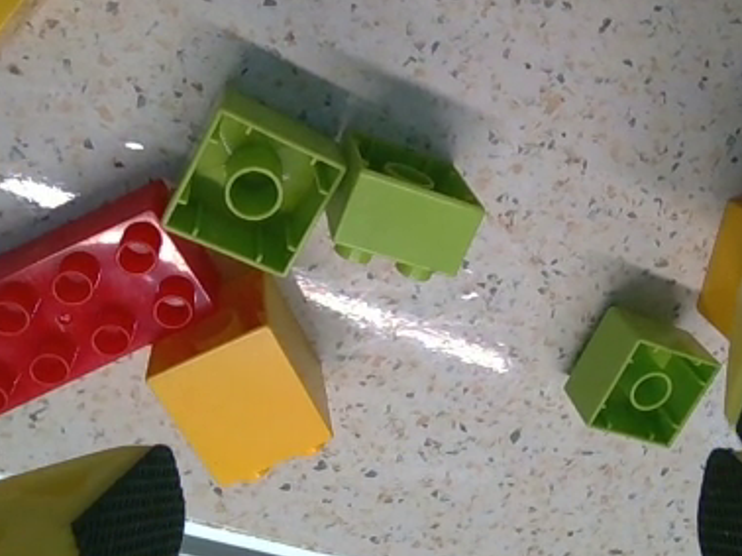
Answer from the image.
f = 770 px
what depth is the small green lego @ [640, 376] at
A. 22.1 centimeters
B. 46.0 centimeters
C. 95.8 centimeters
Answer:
A
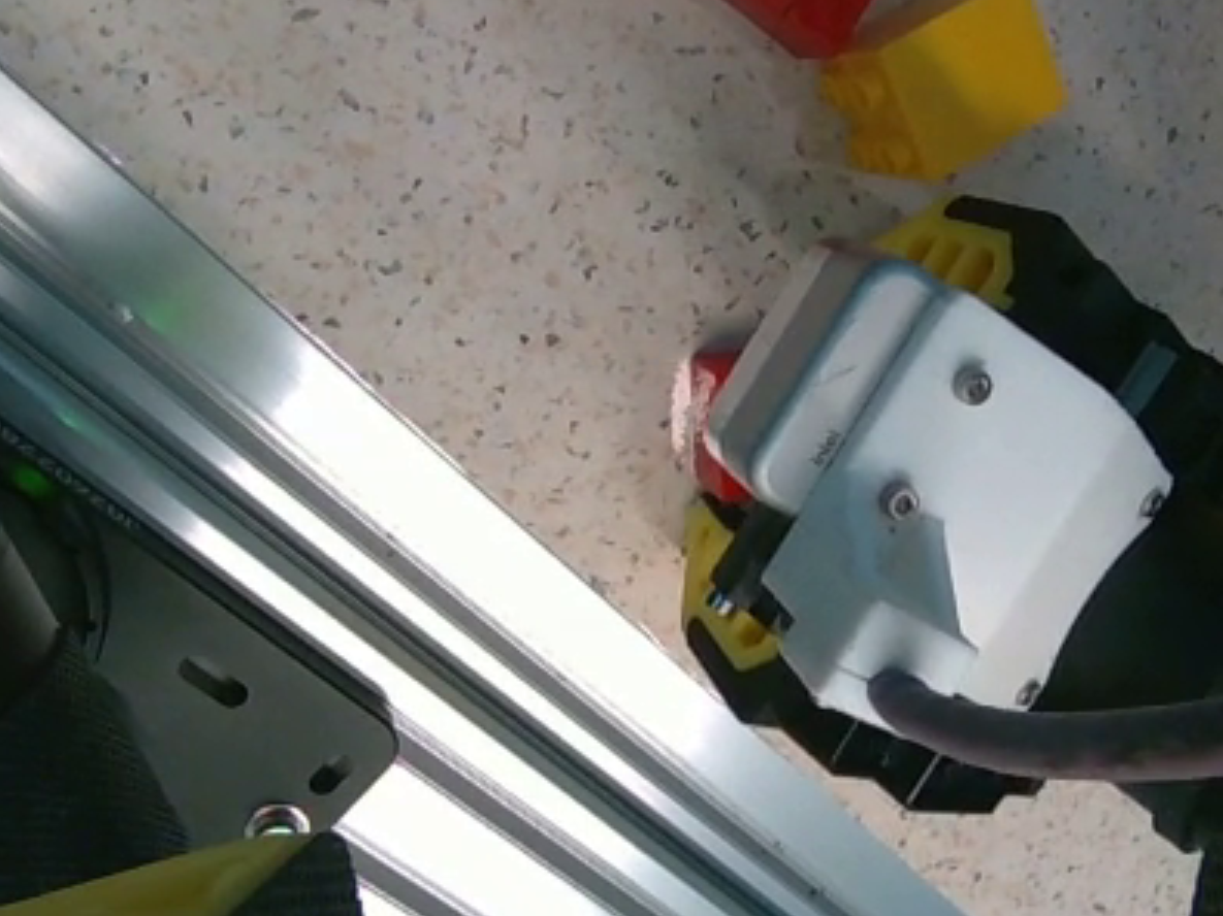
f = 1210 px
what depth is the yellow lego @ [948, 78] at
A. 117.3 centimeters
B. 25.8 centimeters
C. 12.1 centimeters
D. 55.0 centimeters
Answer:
B
